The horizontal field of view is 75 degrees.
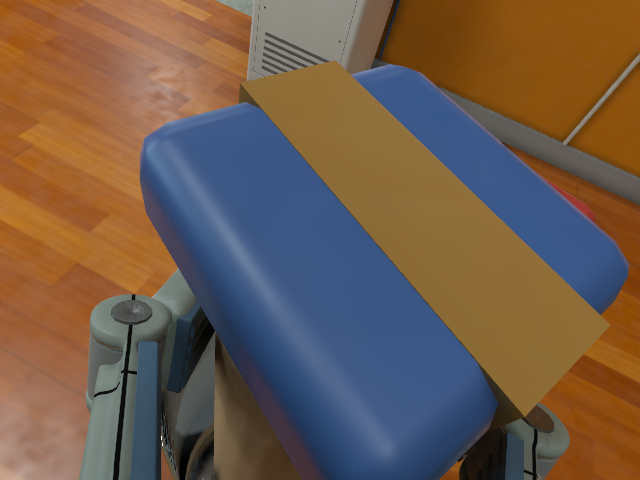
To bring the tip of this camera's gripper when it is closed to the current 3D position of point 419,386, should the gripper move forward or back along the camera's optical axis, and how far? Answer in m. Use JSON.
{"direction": "back", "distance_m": 0.072}

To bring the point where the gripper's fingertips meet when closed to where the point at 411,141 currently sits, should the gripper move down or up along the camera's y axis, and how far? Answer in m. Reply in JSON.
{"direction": "up", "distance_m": 0.042}

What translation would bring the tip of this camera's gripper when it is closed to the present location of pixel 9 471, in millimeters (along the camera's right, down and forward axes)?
(-458, 316, 490)

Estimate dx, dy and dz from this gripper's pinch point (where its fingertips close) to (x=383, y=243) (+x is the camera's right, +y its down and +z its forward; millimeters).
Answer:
(7, -22, -61)

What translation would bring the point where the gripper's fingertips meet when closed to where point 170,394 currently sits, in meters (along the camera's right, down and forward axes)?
(-0.120, 0.098, 0.204)

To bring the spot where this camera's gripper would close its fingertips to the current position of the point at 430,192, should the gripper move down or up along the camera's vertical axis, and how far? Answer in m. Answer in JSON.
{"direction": "up", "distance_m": 0.031}

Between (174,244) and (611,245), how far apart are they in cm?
7.7

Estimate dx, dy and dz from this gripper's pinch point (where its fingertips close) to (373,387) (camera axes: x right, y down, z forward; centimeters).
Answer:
(0.4, -0.5, -7.4)

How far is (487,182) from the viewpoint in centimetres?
7.8

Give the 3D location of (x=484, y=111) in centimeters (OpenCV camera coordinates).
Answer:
(53.6, -41.9, 136.8)

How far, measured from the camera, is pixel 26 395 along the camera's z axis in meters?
0.677

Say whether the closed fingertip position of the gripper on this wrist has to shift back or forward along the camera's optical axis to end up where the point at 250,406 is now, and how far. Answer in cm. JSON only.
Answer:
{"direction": "back", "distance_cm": 2.9}

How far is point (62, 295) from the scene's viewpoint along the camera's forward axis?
2.579 ft

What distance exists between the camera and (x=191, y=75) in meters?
1.268

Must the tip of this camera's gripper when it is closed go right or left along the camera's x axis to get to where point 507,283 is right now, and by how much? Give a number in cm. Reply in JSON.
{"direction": "right", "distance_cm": 2.6}

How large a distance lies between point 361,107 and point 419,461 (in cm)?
6.3

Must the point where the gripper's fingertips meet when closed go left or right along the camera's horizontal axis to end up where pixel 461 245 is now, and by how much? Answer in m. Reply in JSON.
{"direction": "right", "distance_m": 0.020}

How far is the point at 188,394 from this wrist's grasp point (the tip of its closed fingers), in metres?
0.350

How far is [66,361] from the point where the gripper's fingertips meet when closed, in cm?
76.2

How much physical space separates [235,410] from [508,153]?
0.091 metres
